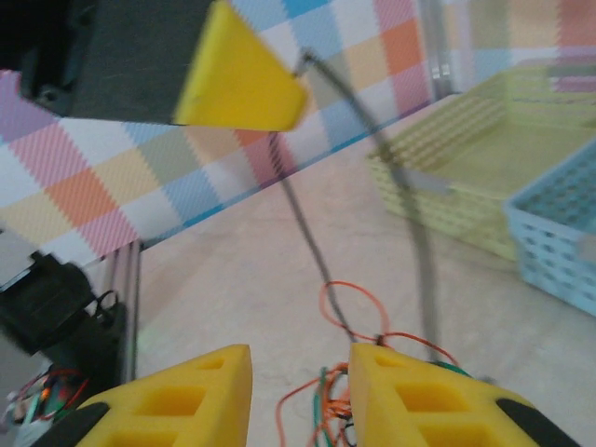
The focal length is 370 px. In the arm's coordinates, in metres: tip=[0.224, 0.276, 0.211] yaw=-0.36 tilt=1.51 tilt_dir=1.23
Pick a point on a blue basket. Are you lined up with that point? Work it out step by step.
Blue basket: at (557, 225)
Going straight down, the gripper lands: below the picture
Offset right in the picture ≈ 0.155 m
Offset up in the picture ≈ 0.156 m
Picture right, in the arm's axes = (cos(yaw), sin(yaw)) = (cos(-0.36), sin(-0.36)) = (0.936, -0.352)
Picture up, in the arm's axes = (-sin(yaw), cos(yaw)) = (0.352, 0.936)
Move = offset right * picture right + offset up * picture up = 0.155 * (0.936, -0.352) + 0.156 * (0.352, 0.936) = (0.200, 0.091) m
Target = tip + move = (0.224, 0.276) + (0.200, 0.091) = (0.424, 0.367) m
Length of the move = sqrt(0.200^2 + 0.091^2) = 0.220 m
Lined up (within 0.02 m)? 0.220 >= 0.02, so no
